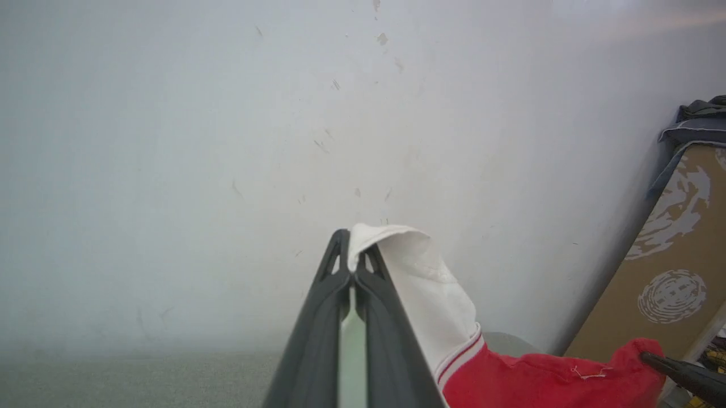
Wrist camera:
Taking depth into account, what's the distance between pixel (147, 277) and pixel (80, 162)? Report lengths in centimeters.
19.0
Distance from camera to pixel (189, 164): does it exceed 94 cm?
no
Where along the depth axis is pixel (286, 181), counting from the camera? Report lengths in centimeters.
44.5
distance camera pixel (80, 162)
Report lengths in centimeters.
34.7
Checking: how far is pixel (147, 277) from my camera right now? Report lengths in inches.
16.7
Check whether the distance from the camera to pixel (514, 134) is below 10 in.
no
